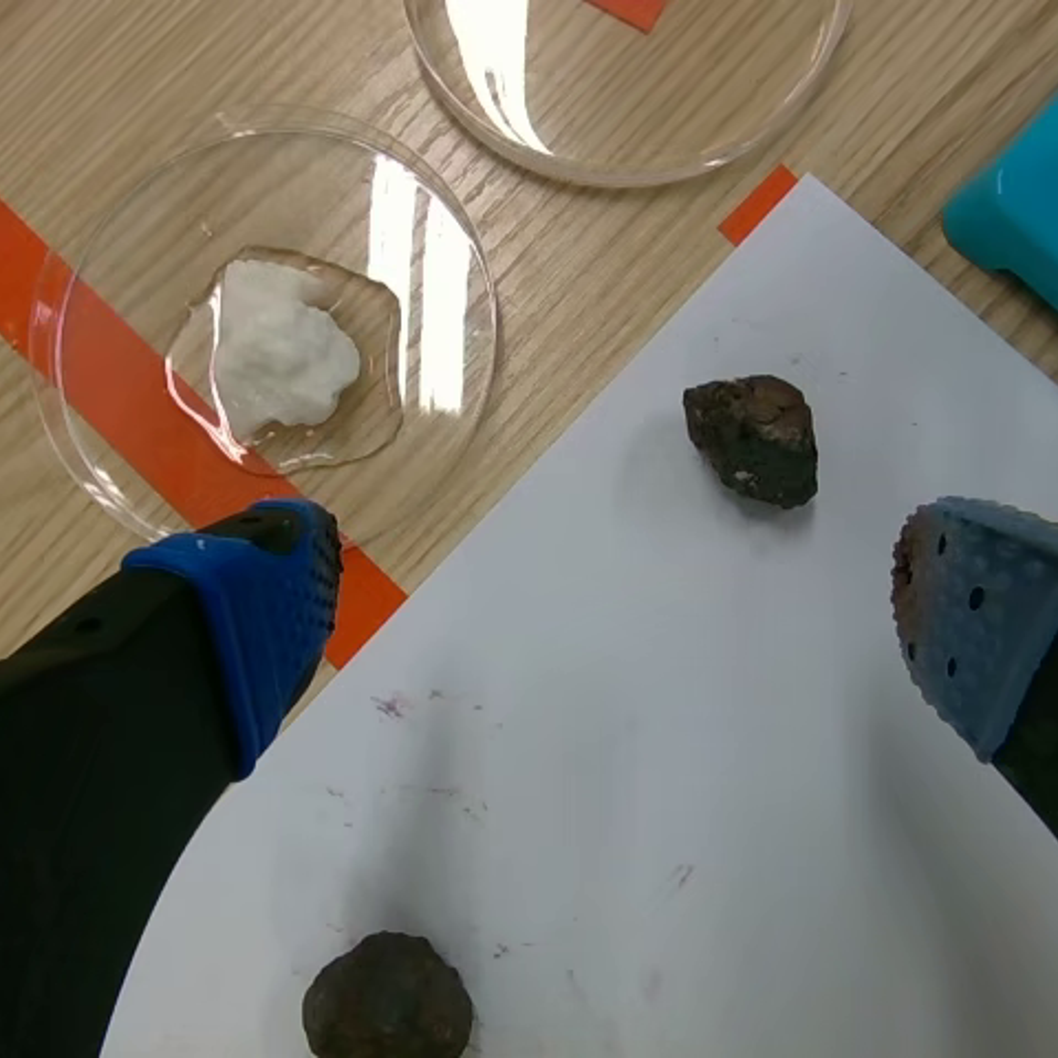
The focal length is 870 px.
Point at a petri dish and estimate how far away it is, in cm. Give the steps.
Position in the image: (585, 98)
Edges: (437, 93), (810, 93)
Size in the image = 810 - 437 = 373 px
True size ≈ 7.6 cm
Distance = focal length × true size / size in the image = 870 × 7.6 / 373 = 17.7 cm
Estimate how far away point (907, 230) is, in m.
0.17
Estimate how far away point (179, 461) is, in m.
0.17
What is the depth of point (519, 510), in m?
0.17
